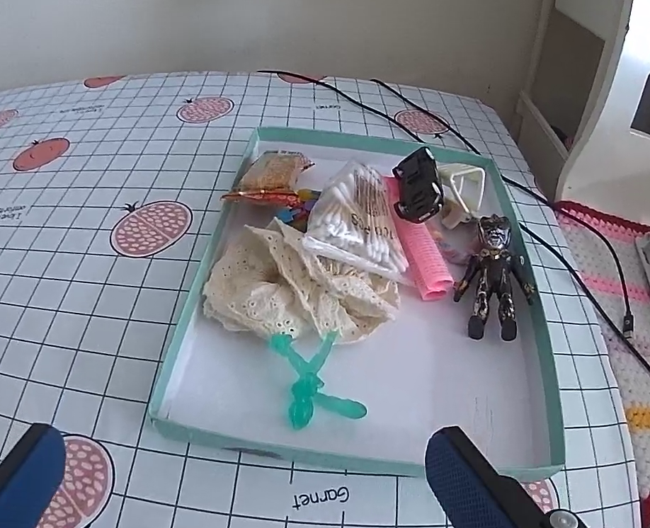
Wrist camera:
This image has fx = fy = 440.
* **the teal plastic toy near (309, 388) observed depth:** 23.3cm
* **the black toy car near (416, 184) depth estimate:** 30.2cm
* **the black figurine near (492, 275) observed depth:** 27.4cm
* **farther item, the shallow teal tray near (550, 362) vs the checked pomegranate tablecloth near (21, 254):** The checked pomegranate tablecloth
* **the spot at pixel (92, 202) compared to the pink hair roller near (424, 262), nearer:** The pink hair roller near (424, 262)
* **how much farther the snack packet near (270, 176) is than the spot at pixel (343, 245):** 4.0cm
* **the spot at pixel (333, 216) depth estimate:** 25.7cm
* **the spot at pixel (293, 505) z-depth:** 19.6cm
